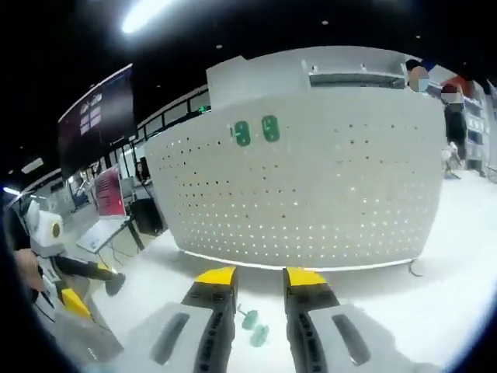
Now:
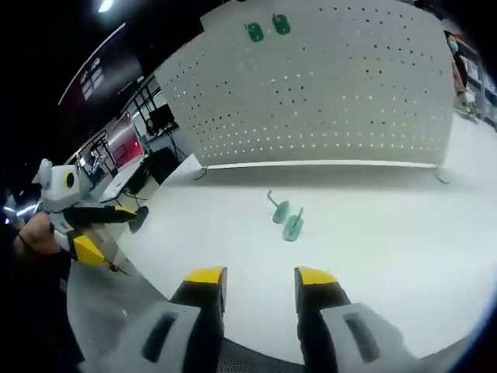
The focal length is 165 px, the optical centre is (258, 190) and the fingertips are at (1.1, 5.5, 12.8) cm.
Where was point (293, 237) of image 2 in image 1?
[260, 343]
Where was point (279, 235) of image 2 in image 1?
[247, 341]
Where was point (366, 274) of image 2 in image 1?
out of view
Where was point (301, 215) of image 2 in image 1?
[268, 325]
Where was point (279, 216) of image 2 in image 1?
[248, 323]
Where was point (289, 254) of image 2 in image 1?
[254, 357]
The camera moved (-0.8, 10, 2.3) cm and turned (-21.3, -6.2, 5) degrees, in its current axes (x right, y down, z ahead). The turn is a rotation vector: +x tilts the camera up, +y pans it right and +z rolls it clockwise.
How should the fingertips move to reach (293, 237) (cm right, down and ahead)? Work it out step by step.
Match in image 1: (260, 343)
Lens distortion: too large to triangulate
Depth by eye ≈ 24.2 cm
Right of the camera ≈ 5.5 cm
Down from the camera ≈ 7.1 cm
Offset = (right, down, depth) − fingertips = (5.5, 7.1, 24.2) − (1.1, 5.5, 12.8) = (4.4, 1.6, 11.4) cm
Is that point where the fingertips would close? no
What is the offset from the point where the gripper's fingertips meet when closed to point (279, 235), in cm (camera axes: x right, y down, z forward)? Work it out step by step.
Match in image 1: (247, 341)
Lens distortion: too large to triangulate
Depth by eye ≈ 25.5 cm
Right of the camera ≈ 3.5 cm
Down from the camera ≈ 7.2 cm
Offset = (right, down, depth) − fingertips = (3.5, 7.2, 25.5) − (1.1, 5.5, 12.8) = (2.4, 1.7, 12.7) cm
Is that point where the fingertips would close? no
